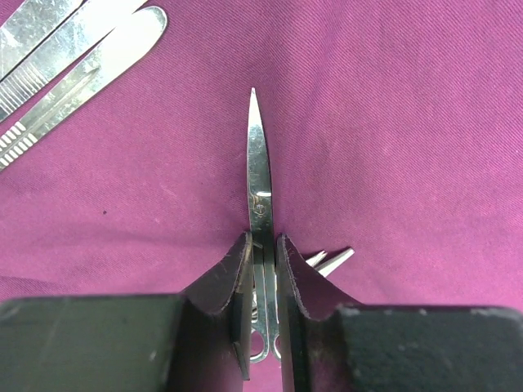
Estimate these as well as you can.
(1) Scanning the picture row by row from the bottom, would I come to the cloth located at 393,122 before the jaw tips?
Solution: No
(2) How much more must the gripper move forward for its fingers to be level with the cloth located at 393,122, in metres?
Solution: Approximately 0.020m
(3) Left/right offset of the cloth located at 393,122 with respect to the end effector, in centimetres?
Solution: 5.0cm right
